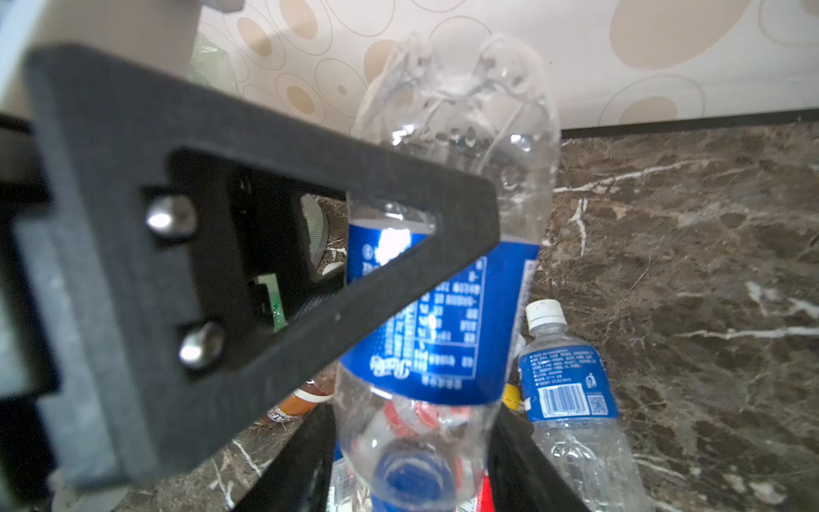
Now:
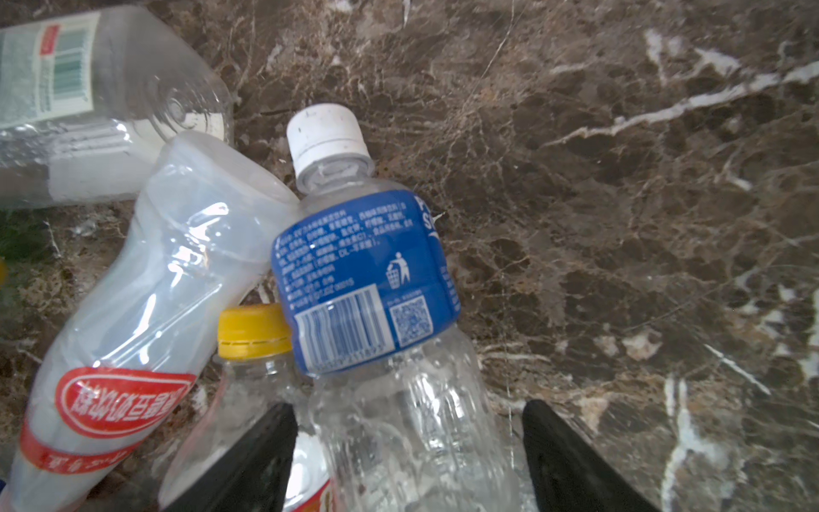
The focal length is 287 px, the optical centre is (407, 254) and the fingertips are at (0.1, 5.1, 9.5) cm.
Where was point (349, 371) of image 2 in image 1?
[568, 419]
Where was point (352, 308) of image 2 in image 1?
[569, 391]
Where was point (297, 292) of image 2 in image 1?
[541, 378]
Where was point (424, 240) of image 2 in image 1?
[601, 371]
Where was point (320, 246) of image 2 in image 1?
[555, 361]
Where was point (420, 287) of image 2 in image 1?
[601, 391]
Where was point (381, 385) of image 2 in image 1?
[581, 432]
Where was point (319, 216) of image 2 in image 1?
[555, 349]
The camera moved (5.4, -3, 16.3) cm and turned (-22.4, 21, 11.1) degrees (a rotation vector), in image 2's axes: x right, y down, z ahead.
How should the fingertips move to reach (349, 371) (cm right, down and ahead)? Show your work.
Match in image 1: (568, 419)
Lens distortion: small, but non-square pixels can throw off triangulation
Depth ~ 8.6 cm
Right of the camera ~ -1.7 cm
Down from the camera ~ 3.3 cm
Offset = (right, down, depth) - fingertips = (-1.7, 3.3, 8.6) - (0.1, 5.1, 9.5) = (-1.8, -1.8, -0.9) cm
If I closed now, would that point be between the fingertips? no
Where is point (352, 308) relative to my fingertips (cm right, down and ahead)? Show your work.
Match in image 1: (569, 391)
Lens distortion: small
Corrected for the turn = (569, 391) rotated by (22.4, -21, -11.1) degrees = (451, 243)
Parallax in x = 451 - 352 = 99 px
Pixels from centre = 451 - 407 = 44 px
Depth = (focal length * move right - pixels from centre * move ahead) / parallax = (287 * 5.4 - 44 * 16.3) / 99 = (1549.8 - 717.2) / 99 = 832.6 / 99 = 8.4 cm
Right of the camera = (x - centre x) * depth / focal length = (352 - 407) * 8.4 / 287 = -1.6 cm
Down from the camera = (y - centre y) * depth / focal length = (308 - 254) * 8.4 / 287 = 1.6 cm
Offset = (right, down, depth) - fingertips = (-1.6, 1.6, 8.4) - (0.1, 5.1, 9.5) = (-1.7, -3.5, -1.1) cm
If I closed now, would that point be between the fingertips? no
